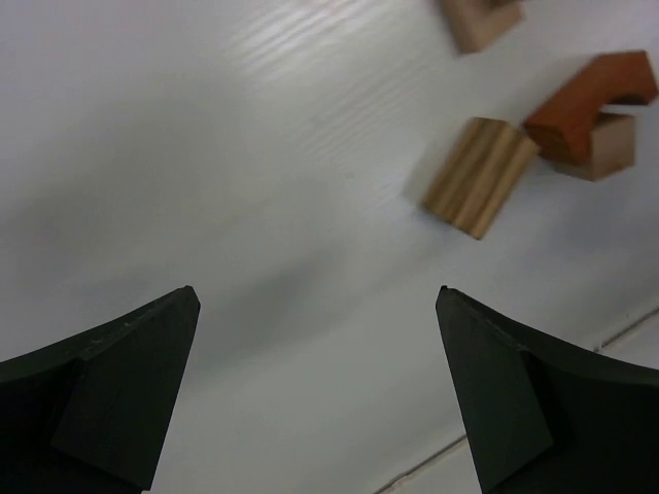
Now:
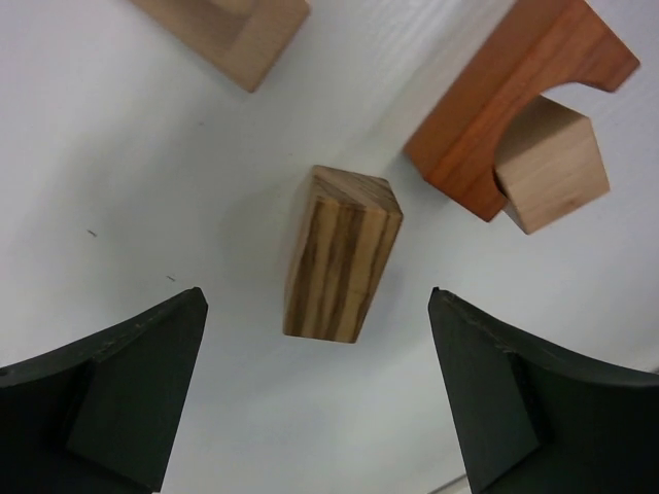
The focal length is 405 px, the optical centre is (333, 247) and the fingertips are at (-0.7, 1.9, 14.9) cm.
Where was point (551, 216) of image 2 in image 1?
[608, 172]
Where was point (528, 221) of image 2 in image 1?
[596, 172]
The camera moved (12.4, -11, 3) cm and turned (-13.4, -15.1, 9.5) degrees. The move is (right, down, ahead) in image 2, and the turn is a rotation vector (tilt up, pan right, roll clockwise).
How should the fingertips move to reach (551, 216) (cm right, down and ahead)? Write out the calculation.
In image 1: (608, 172)
Lens distortion: small
Corrected for the turn = (608, 172) rotated by (13.4, 15.1, -9.5) degrees = (815, -46)
Disparity in x = 815 - 551 = 264 px
Pixels from centre = 815 - 333 = 482 px
Depth = (focal length · move right - pixels from centre · move ahead) / disparity = (405 · 12.4 - 482 · 3) / 264 = (5022 - 1446) / 264 = 3576 / 264 = 13.5 cm
Right of the camera = (x - centre x) · depth / focal length = (551 - 333) · 13.5 / 405 = 7.3 cm
Down from the camera = (y - centre y) · depth / focal length = (216 - 247) · 13.5 / 405 = -1.0 cm
Offset = (right, down, depth) - fingertips = (7.3, -1.0, 13.5) - (-0.7, 1.9, 14.9) = (8.0, -2.9, -1.4) cm
Between the fingers? no
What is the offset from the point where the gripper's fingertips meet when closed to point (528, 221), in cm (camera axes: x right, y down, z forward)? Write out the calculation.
In image 1: (596, 172)
Lens distortion: small
Corrected for the turn = (596, 172) rotated by (13.4, 15.1, -9.5) degrees = (794, -41)
Disparity in x = 794 - 528 = 266 px
Pixels from centre = 794 - 333 = 461 px
Depth = (focal length · move right - pixels from centre · move ahead) / disparity = (405 · 12.4 - 461 · 3) / 266 = (5022 - 1383) / 266 = 3639 / 266 = 13.7 cm
Right of the camera = (x - centre x) · depth / focal length = (528 - 333) · 13.7 / 405 = 6.6 cm
Down from the camera = (y - centre y) · depth / focal length = (221 - 247) · 13.7 / 405 = -0.9 cm
Offset = (right, down, depth) - fingertips = (6.6, -0.9, 13.7) - (-0.7, 1.9, 14.9) = (7.3, -2.8, -1.2) cm
Between the fingers? no
